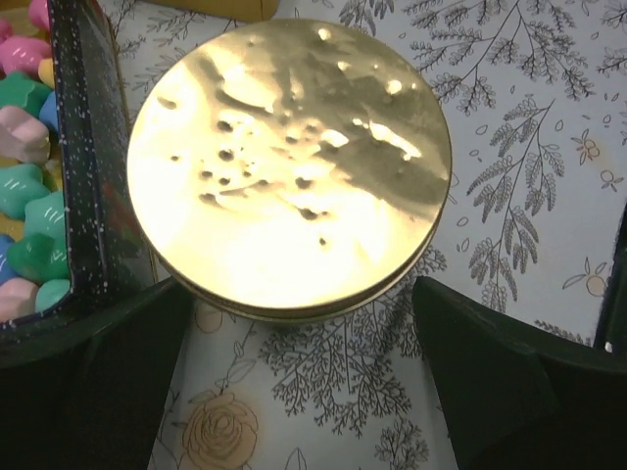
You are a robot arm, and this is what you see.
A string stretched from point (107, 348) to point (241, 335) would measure 6 cm.
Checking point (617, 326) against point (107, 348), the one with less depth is point (107, 348).
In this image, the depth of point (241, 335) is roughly 15 cm.
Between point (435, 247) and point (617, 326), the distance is 8 cm.
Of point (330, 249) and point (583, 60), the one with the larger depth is point (583, 60).
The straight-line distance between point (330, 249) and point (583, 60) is 19 cm.
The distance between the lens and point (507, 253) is 16 cm.
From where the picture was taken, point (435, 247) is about 16 cm away.
